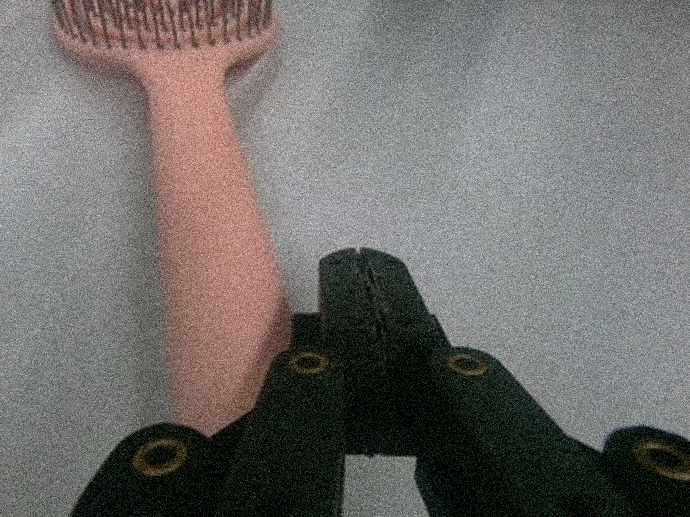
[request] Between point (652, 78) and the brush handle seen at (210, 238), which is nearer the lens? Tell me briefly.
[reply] Closer: the brush handle seen at (210, 238)
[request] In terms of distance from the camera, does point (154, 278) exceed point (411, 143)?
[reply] No.
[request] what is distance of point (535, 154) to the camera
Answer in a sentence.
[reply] The camera is 17.0 cm from point (535, 154).
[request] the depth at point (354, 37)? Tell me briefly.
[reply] Depth: 17.9 cm.
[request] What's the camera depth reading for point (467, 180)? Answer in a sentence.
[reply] It's 15.9 cm away.
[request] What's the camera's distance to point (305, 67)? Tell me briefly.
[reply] 16.7 cm from the camera.
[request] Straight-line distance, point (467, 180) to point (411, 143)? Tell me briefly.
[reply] ~2.3 cm
